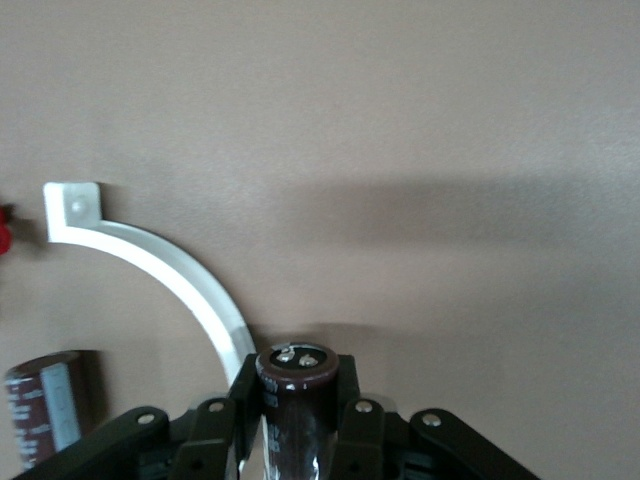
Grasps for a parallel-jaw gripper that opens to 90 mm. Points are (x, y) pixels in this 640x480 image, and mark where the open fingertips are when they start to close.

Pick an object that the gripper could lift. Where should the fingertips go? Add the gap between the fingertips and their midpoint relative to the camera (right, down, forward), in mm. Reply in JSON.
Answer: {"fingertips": [[153, 289], [193, 236]], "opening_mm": 33, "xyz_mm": [-70, 9, 181]}

